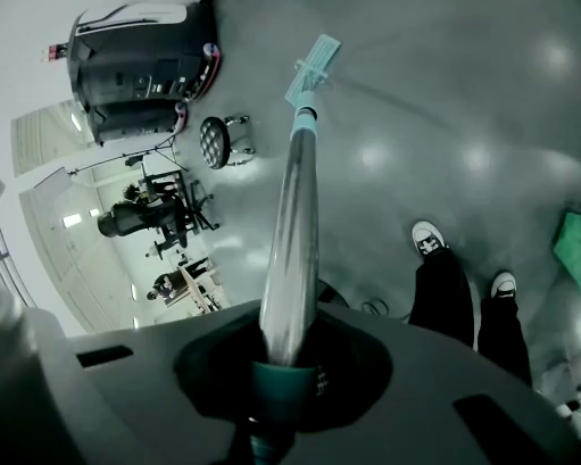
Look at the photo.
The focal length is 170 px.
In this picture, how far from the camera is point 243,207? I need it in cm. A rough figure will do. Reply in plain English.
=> From the lens, point 243,207 is about 140 centimeters away.
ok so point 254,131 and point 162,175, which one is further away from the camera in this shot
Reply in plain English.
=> Measured from the camera, the farther of point 254,131 and point 162,175 is point 162,175.
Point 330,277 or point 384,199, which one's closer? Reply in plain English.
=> Comparing how far point 384,199 and point 330,277 are from the camera, the nearer is point 384,199.
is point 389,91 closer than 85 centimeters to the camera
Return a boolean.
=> True
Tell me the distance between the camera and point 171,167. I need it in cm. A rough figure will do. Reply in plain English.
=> The camera depth at point 171,167 is 245 centimeters.
